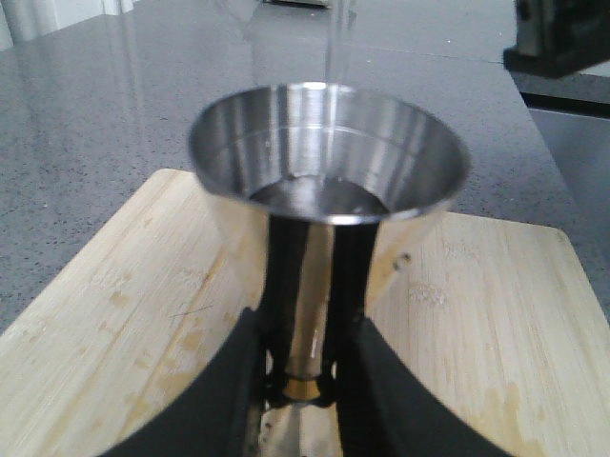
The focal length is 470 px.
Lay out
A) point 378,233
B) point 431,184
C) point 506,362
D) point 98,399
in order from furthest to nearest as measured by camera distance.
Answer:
point 506,362 > point 98,399 > point 431,184 > point 378,233

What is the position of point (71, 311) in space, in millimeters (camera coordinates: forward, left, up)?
(220, 109, -48)

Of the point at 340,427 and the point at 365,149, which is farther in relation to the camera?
the point at 365,149

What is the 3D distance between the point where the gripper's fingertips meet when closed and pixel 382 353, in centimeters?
3.3

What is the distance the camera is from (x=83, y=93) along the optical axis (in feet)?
1.588

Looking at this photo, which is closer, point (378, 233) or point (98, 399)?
point (378, 233)

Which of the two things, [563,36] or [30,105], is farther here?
[30,105]

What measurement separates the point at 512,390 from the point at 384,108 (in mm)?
159

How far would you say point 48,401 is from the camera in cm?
18.2

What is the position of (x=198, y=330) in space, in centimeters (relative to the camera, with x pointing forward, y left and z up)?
(21.6, 4.9, -5.6)

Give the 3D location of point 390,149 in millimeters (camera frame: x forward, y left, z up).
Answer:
(101, -18, 13)

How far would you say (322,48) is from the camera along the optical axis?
0.691 metres

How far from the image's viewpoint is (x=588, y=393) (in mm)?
202

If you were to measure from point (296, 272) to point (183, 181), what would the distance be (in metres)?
0.266

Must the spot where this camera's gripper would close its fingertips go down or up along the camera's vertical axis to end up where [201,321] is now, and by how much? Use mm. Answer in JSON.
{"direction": "down", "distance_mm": 20}

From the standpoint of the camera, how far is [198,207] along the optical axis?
0.299m

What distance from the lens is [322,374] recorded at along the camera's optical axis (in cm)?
9.7

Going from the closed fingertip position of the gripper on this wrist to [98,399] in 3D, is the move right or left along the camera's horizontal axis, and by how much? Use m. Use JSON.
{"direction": "left", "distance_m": 0.080}

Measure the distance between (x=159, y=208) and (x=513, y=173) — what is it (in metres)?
0.293

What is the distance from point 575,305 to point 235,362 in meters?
0.223

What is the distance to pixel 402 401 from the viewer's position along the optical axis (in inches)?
3.03

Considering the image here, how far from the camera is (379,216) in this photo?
0.062 metres

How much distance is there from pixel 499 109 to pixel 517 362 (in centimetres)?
39.0

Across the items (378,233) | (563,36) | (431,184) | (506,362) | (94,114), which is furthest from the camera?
(94,114)

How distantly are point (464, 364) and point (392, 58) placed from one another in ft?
1.788

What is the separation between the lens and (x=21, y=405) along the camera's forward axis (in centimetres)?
18.0

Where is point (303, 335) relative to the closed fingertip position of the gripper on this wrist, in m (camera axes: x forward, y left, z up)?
(-0.031, 0.000, 0.010)
